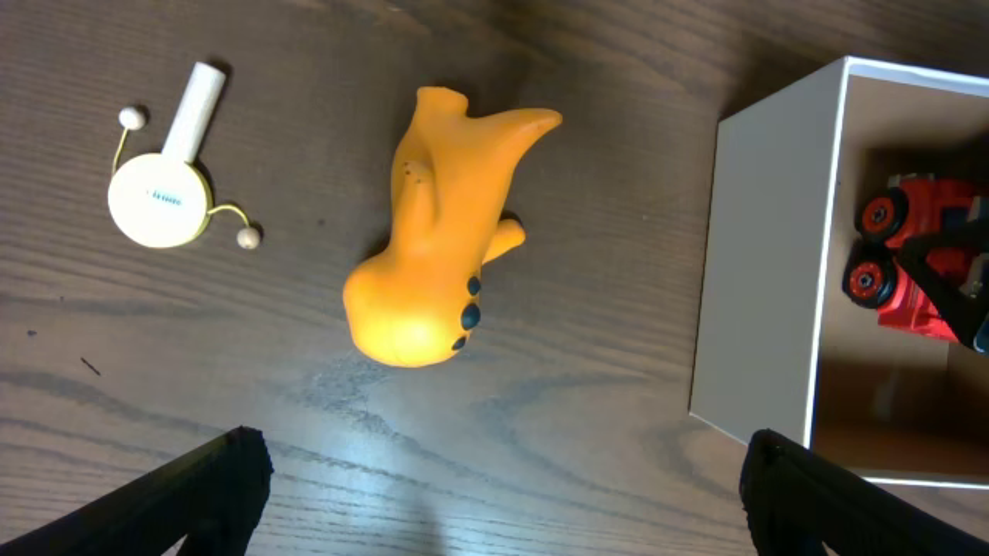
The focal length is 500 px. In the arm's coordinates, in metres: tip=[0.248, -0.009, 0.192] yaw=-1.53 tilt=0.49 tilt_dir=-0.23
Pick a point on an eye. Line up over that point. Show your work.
Eye: pixel (472, 311)
Where the gripper would land: (452, 352)
Gap right in the picture ≈ 0.009 m
Gap up in the picture ≈ 0.021 m
Picture right, in the arm's axes = (cos(yaw), sin(yaw)) = (cos(-1.53), sin(-1.53)) = (0.041, -0.999)
Picture up, in the arm's axes = (-sin(yaw), cos(yaw)) = (0.999, 0.041)
Move = gap right × picture right + gap up × picture up = 0.009 × (0.041, -0.999) + 0.021 × (0.999, 0.041) = (0.021, -0.008) m
Target = tip + move = (0.248, -0.009) + (0.021, -0.008) = (0.269, -0.017) m
Distance to move = √(0.021² + (-0.008)²) = 0.022 m
Already lined up (within 0.02 m)? 0.022 ≥ 0.02, so no
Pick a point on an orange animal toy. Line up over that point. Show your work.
Orange animal toy: pixel (413, 286)
Where the gripper would land: (452, 352)
Gap right in the picture ≈ -0.019 m
Gap up in the picture ≈ 0.032 m
Picture right, in the arm's axes = (cos(yaw), sin(yaw)) = (cos(-1.53), sin(-1.53)) = (0.041, -0.999)
Picture up, in the arm's axes = (-sin(yaw), cos(yaw)) = (0.999, 0.041)
Move = gap right × picture right + gap up × picture up = -0.019 × (0.041, -0.999) + 0.032 × (0.999, 0.041) = (0.031, 0.020) m
Target = tip + move = (0.248, -0.009) + (0.031, 0.020) = (0.279, 0.011) m
Distance to move = √(0.031² + 0.020²) = 0.037 m
Already lined up (within 0.02 m)? 0.037 ≥ 0.02, so no
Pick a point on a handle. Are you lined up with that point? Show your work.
Handle: pixel (190, 122)
Where the gripper would land: (452, 352)
Gap right in the picture ≈ -0.139 m
Gap up in the picture ≈ 0.118 m
Picture right, in the arm's axes = (cos(yaw), sin(yaw)) = (cos(-1.53), sin(-1.53)) = (0.041, -0.999)
Picture up, in the arm's axes = (-sin(yaw), cos(yaw)) = (0.999, 0.041)
Move = gap right × picture right + gap up × picture up = -0.139 × (0.041, -0.999) + 0.118 × (0.999, 0.041) = (0.112, 0.144) m
Target = tip + move = (0.248, -0.009) + (0.112, 0.144) = (0.360, 0.135) m
Distance to move = √(0.112² + 0.144²) = 0.182 m
Lined up (within 0.02 m)? 0.182 ≥ 0.02, so no
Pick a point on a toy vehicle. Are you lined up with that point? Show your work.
Toy vehicle: pixel (924, 206)
Where the gripper would land: (452, 352)
Gap right in the picture ≈ 0.272 m
Gap up in the picture ≈ 0.083 m
Picture right, in the arm's axes = (cos(yaw), sin(yaw)) = (cos(-1.53), sin(-1.53)) = (0.041, -0.999)
Picture up, in the arm's axes = (-sin(yaw), cos(yaw)) = (0.999, 0.041)
Move = gap right × picture right + gap up × picture up = 0.272 × (0.041, -0.999) + 0.083 × (0.999, 0.041) = (0.094, -0.268) m
Target = tip + move = (0.248, -0.009) + (0.094, -0.268) = (0.342, -0.277) m
Distance to move = √(0.094² + (-0.268)²) = 0.284 m
Lined up (within 0.02 m)? 0.284 ≥ 0.02, so no
